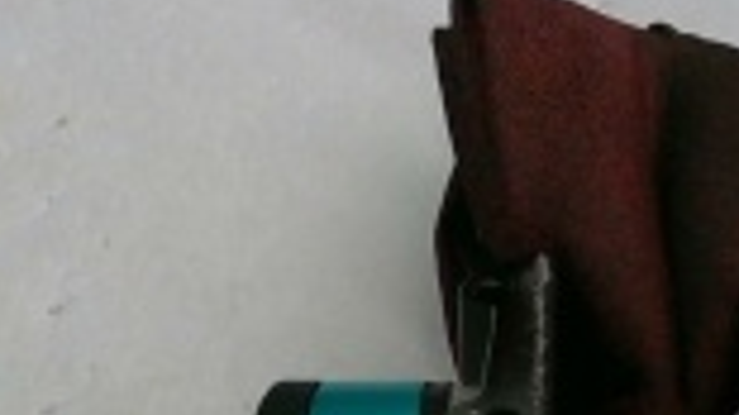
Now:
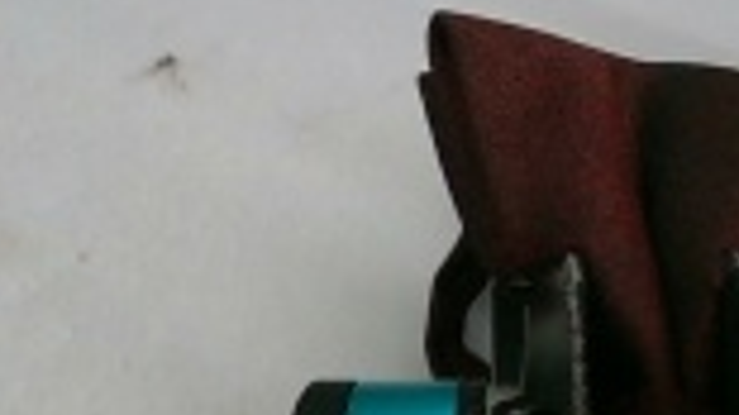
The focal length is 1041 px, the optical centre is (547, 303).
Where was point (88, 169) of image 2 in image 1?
[69, 25]
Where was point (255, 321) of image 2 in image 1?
[249, 202]
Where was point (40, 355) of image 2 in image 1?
[13, 228]
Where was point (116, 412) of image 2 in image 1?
[95, 295]
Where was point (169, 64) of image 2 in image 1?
out of view
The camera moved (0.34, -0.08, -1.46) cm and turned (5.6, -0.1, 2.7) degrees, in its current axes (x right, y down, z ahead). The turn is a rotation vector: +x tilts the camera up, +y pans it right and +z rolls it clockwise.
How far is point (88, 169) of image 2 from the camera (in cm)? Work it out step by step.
In image 1: (69, 25)
Lens distortion: small
With the camera's turn undone = (69, 25) rotated by (-5.6, 0.1, -2.7) degrees = (71, 154)
Shift in x = 71 − 88 = -17 px
Pixels from centre = 71 − 547 = -476 px
Depth = (focal length × move right − pixels from centre × move ahead) / shift = (1041 × 0.34 − (-476) × (-1.46)) / (-17) = (353.94 − 694.96) / (-17) = -341.02 / (-17) = 20.1 cm
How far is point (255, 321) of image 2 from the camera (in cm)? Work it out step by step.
In image 1: (249, 202)
Lens distortion: small
With the camera's turn undone = (249, 202) rotated by (-5.6, 0.1, -2.7) degrees = (250, 318)
Shift in x = 250 − 255 = -5 px, too small to triangulate
Depth ≈ 16.2 cm
